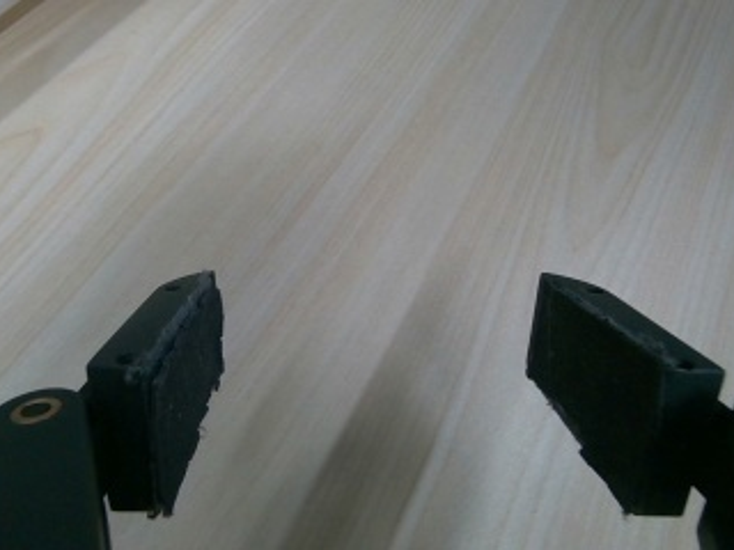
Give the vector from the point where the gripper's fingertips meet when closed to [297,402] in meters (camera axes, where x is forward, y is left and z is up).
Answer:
(0.019, 0.021, -0.027)

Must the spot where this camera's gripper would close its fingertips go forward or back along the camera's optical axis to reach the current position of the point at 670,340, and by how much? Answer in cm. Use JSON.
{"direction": "back", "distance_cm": 3.7}

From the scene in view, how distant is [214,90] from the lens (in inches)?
6.78

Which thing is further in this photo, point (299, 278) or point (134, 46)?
point (134, 46)

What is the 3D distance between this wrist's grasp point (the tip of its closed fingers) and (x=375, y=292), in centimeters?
3.6

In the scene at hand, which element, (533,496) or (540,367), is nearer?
(540,367)

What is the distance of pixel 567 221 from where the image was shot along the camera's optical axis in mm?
171

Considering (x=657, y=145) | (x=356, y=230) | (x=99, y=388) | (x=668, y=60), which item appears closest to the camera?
(x=99, y=388)

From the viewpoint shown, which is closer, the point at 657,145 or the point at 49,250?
the point at 49,250

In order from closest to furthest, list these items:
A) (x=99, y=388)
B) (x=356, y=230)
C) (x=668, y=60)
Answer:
(x=99, y=388) < (x=356, y=230) < (x=668, y=60)

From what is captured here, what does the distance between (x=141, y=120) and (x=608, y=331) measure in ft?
0.50

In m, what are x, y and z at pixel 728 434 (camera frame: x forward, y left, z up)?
(0.070, -0.048, -0.021)

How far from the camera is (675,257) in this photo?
0.561 ft

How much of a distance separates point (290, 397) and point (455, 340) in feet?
0.17

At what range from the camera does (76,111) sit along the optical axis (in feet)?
0.53

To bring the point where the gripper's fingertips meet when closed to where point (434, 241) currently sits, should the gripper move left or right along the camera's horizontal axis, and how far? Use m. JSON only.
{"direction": "right", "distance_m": 0.019}

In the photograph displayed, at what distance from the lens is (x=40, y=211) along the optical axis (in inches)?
5.68

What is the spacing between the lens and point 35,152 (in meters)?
0.15

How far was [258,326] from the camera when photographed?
0.14 m

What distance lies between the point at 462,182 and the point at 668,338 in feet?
0.34

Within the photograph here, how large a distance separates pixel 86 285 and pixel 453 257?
0.11m

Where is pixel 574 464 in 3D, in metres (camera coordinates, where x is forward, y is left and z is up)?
(0.138, -0.056, -0.051)

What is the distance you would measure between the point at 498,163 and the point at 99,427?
0.15 meters

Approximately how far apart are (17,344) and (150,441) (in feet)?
0.30

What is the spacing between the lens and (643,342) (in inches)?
2.97

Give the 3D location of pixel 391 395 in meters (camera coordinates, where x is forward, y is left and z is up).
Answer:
(0.138, -0.006, -0.033)

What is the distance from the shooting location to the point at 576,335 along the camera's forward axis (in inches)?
3.50
